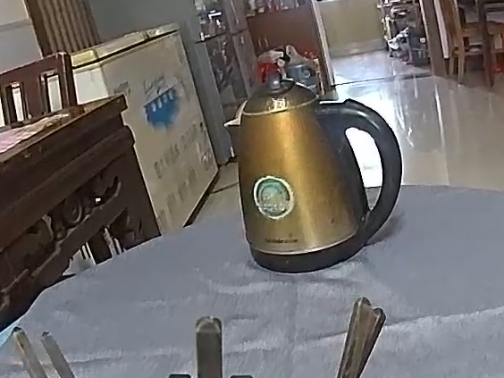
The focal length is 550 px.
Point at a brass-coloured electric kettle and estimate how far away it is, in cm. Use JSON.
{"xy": [299, 179], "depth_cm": 62.0}
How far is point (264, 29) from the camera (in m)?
4.45
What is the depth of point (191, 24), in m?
2.94
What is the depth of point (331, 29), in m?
4.70
